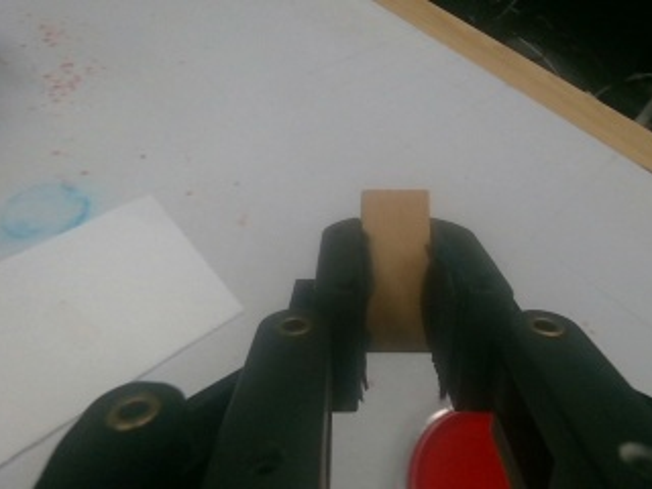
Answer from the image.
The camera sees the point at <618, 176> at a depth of 35.3 centimetres.
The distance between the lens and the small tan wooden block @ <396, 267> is 9.7 centimetres.
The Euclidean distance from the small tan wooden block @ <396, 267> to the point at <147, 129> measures 29.6 centimetres.
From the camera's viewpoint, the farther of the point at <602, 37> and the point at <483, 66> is the point at <602, 37>.
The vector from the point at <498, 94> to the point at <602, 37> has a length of 142.7 centimetres.
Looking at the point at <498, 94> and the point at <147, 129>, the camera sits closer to the point at <147, 129>.
